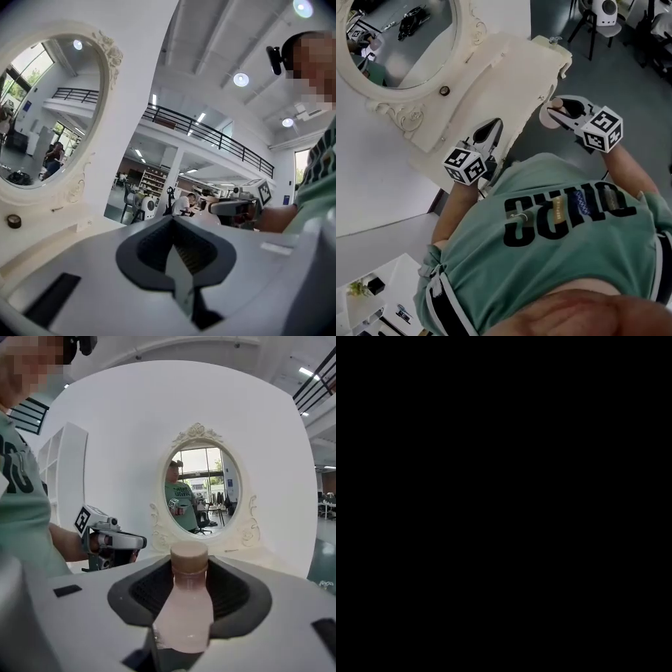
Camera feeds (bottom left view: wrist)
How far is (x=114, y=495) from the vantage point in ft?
2.600

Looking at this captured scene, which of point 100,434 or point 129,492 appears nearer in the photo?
point 129,492

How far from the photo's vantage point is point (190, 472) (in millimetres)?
662

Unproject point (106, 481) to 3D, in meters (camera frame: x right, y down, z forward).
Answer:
(-0.473, -0.167, 0.821)

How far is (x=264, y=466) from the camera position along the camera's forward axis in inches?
18.62

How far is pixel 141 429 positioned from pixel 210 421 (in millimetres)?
462

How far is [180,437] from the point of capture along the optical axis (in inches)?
23.70

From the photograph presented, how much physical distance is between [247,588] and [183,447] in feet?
2.360

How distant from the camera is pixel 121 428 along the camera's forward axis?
756 millimetres

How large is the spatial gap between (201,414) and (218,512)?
626 millimetres

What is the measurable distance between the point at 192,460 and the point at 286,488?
2.036ft

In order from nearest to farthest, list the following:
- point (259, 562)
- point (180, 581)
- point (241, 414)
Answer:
point (180, 581), point (259, 562), point (241, 414)

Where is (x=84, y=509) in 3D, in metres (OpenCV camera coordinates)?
(-0.212, 0.015, 0.256)

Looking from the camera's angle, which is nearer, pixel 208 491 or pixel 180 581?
pixel 180 581

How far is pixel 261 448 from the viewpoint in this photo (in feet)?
1.545

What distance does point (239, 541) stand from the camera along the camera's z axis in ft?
1.784

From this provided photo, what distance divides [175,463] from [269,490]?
1.942 feet

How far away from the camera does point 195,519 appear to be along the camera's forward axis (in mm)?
662

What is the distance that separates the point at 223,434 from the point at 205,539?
0.632 m

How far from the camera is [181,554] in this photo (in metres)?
0.088

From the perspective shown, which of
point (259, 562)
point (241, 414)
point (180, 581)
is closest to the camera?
point (180, 581)

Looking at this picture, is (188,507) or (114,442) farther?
(114,442)

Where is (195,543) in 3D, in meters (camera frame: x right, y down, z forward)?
(0.025, 0.037, 0.098)
